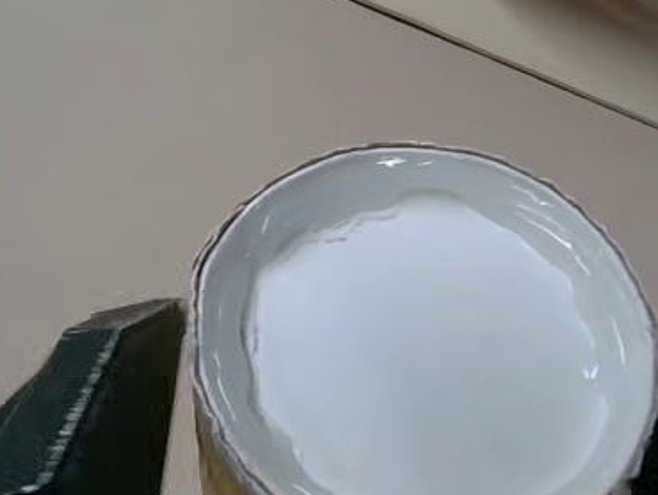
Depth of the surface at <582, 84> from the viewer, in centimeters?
around 21.5 centimeters
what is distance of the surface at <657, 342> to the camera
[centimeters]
around 8.3 centimeters
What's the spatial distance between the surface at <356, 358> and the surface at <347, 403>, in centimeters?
around 0.6 centimeters
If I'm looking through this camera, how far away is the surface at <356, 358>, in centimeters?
around 8.2 centimeters
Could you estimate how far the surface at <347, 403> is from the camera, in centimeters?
around 7.8 centimeters
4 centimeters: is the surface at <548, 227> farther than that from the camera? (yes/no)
yes
